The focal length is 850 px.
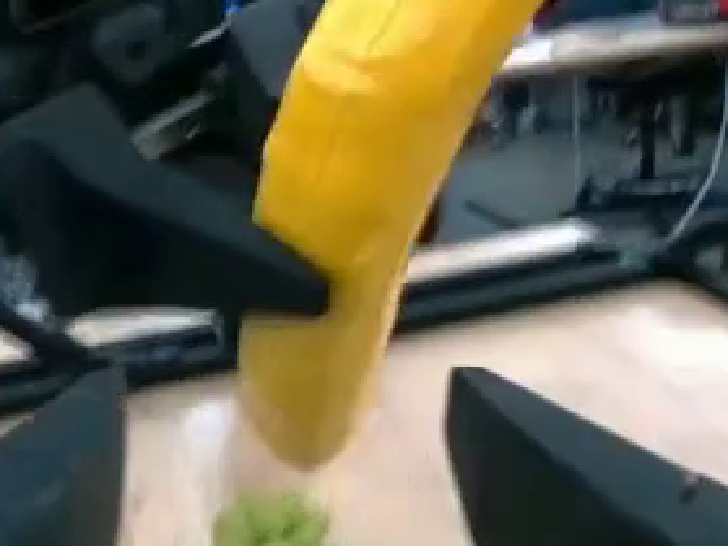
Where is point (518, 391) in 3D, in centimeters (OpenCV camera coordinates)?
(1.7, 1.4, 10.3)

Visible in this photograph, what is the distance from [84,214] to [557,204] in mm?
3512

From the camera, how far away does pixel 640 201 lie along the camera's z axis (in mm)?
3380

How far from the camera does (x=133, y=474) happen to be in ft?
1.79

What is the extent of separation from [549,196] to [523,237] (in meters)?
2.87

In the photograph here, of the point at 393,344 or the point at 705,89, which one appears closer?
the point at 393,344

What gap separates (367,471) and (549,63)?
2308 millimetres

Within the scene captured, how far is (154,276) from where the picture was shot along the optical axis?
0.19 meters

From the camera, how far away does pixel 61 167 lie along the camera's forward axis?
177mm

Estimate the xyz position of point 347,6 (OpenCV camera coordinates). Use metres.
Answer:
(-0.004, -0.050, 0.158)

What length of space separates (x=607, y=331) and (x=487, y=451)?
628 mm

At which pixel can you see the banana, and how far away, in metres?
[409,123], 0.159 metres

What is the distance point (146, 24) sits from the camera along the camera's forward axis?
0.22 m

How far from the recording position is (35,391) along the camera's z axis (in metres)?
0.63

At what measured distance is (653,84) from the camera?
3.27 m

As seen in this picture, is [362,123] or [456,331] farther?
[456,331]

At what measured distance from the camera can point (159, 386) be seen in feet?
2.17

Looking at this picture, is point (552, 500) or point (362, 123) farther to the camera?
point (362, 123)
